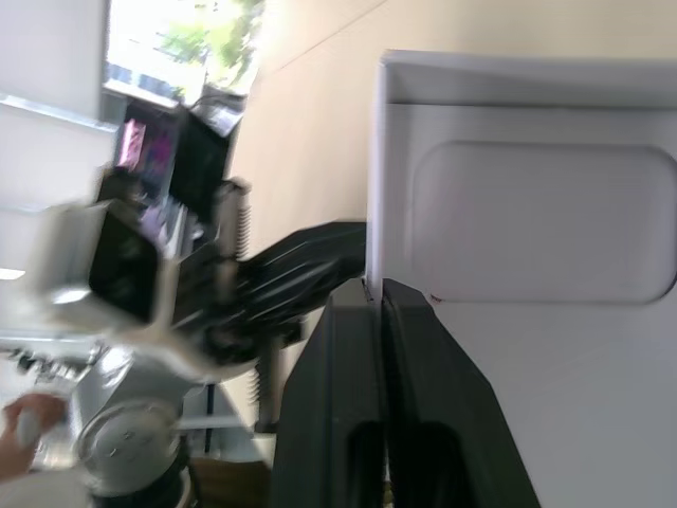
What distance separates the point at (130, 336) from the camera?
157 mm
Camera-to-point at (99, 290) range?
138 mm
how far the point at (449, 103) from the point at (453, 195)
24 mm
Estimate the real-world distance between the point at (163, 416) and the point at (394, 323).
219 mm
Can you tell how far the point at (519, 189) is from the camera?
114 mm
